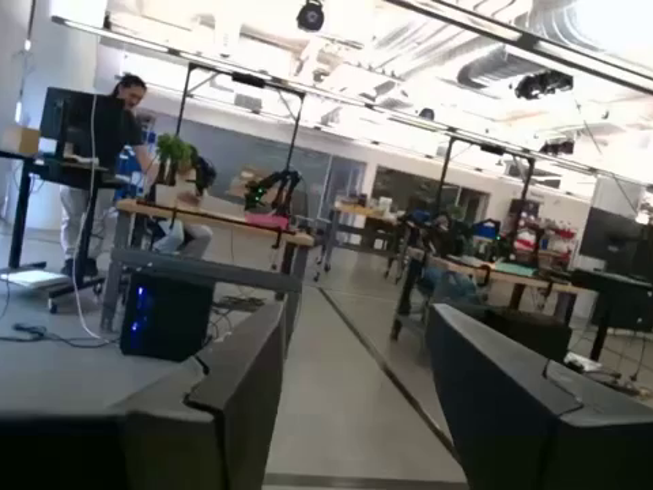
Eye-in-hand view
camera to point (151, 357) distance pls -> 247cm
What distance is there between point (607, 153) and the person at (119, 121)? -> 487cm
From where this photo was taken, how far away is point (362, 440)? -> 207cm
